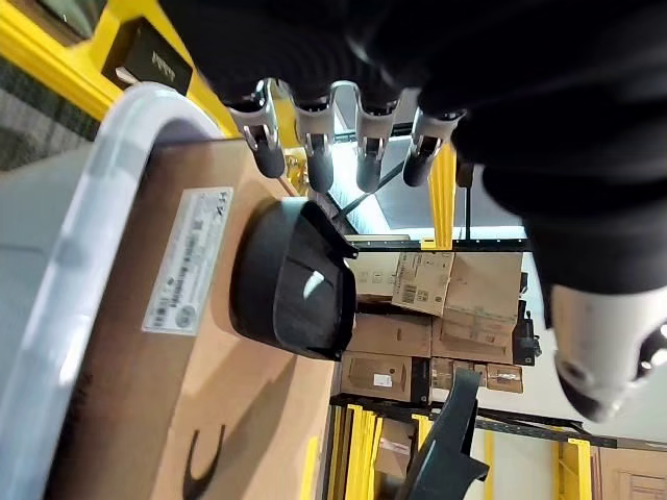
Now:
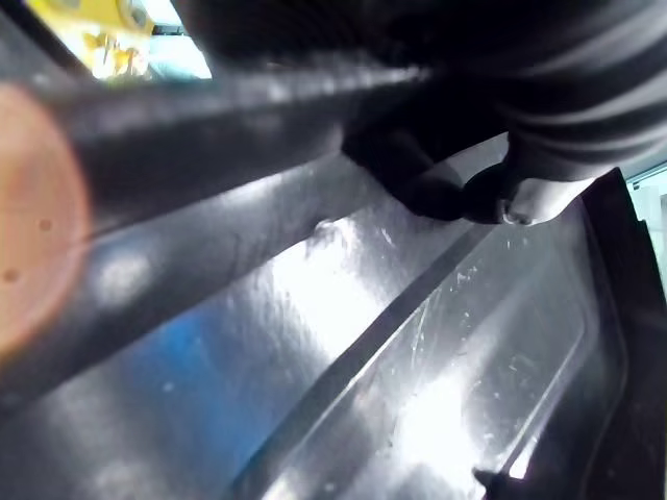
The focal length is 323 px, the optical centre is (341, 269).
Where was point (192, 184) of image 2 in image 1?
moved
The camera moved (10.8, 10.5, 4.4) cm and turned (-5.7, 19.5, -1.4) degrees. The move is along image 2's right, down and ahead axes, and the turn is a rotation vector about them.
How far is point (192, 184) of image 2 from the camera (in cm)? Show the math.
Same point in image 1: it moved, so can't triangulate
Depth by eye ≈ 6.0 cm
